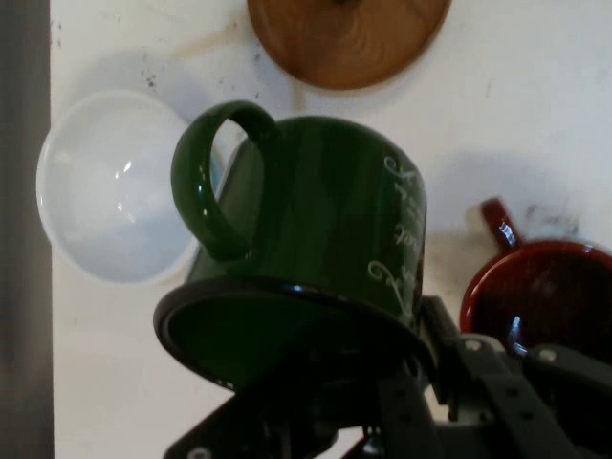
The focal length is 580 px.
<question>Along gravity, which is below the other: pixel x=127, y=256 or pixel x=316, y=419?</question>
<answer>Pixel x=127, y=256.</answer>
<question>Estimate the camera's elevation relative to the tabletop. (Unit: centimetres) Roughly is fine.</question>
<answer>42 centimetres.</answer>
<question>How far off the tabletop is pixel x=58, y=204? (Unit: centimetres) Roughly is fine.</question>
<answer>5 centimetres.</answer>
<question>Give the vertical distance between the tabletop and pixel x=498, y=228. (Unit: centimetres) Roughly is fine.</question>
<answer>4 centimetres.</answer>
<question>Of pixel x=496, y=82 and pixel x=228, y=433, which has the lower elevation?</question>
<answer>Pixel x=496, y=82.</answer>
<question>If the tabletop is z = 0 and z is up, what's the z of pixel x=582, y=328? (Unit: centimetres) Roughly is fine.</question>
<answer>2 centimetres.</answer>
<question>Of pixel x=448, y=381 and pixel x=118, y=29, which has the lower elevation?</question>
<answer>Pixel x=118, y=29.</answer>
